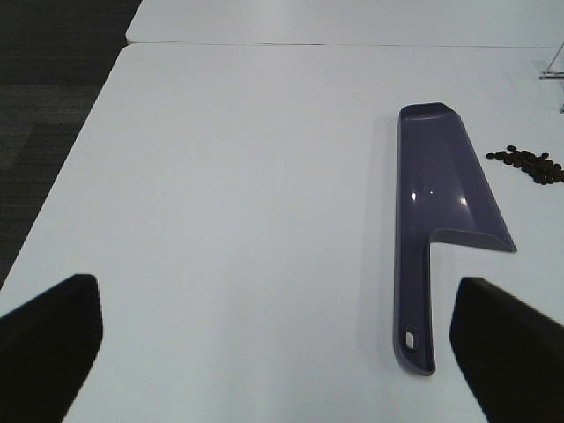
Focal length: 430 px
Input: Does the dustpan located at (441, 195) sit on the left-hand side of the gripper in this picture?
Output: No
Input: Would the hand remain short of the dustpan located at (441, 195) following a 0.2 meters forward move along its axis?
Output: Yes
